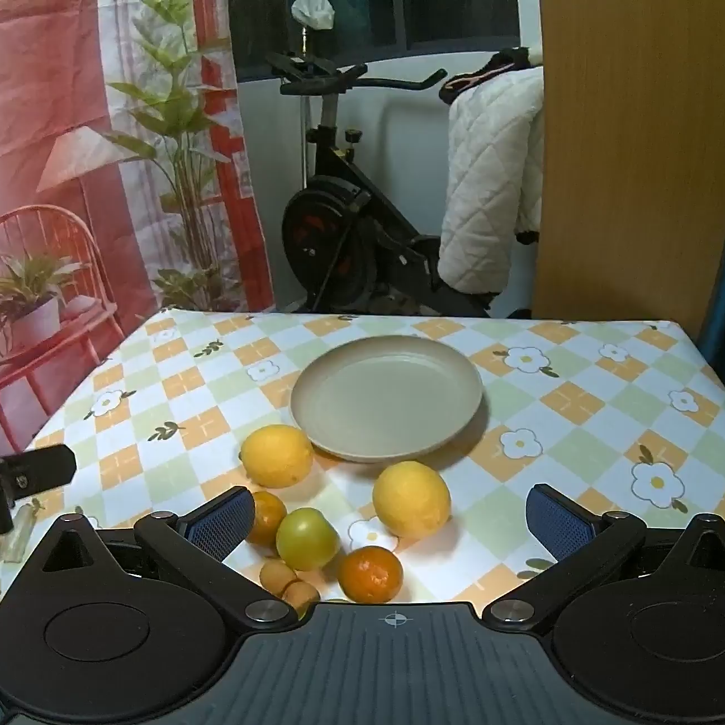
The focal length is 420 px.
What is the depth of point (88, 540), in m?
0.065
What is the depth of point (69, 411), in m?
0.474
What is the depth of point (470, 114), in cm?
73.4
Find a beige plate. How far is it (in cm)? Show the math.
Pixel: (383, 397)
Endpoints: (290, 407), (482, 388)
Apparent span = sqrt((482 - 290)^2 + (407 - 388)^2) = 193 px
True span ≈ 19.6 cm
Depth = focal length * true span / apparent span = 420 * 19.6 / 193 = 42.7 cm
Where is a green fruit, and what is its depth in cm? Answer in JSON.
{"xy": [308, 543], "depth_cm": 27.8}
